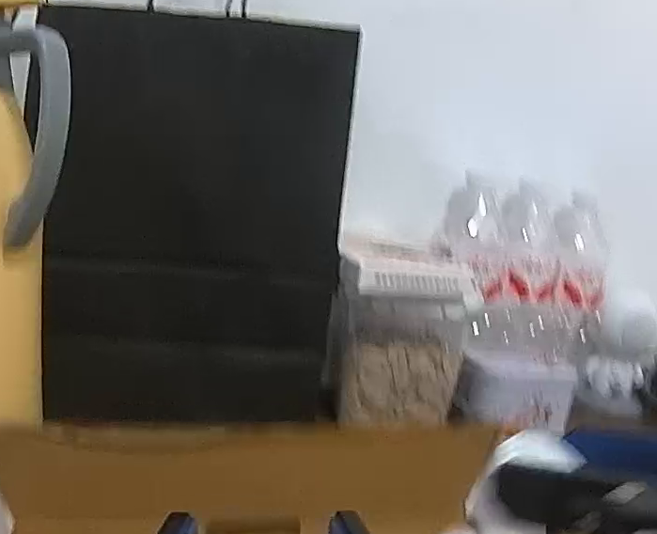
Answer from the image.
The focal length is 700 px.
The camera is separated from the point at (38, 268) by 41.5 cm.
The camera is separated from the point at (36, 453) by 34.7 cm.
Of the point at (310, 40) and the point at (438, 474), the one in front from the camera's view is the point at (438, 474).
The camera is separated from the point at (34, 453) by 34.6 cm.
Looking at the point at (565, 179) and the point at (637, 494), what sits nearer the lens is the point at (637, 494).
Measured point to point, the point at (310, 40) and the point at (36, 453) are 35.8 cm apart.
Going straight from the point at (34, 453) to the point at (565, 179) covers 60.1 cm.
